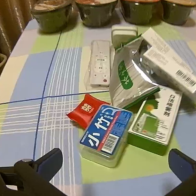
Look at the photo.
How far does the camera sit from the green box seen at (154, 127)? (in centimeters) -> 23.4 cm
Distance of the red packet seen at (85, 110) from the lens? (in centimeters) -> 28.3 cm
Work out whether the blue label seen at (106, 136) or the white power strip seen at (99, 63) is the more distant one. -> the white power strip
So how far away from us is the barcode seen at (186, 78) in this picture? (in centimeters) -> 25.1 cm
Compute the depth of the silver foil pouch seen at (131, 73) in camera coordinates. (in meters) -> 0.292 m
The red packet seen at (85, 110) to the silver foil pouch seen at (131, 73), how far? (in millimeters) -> 96 mm
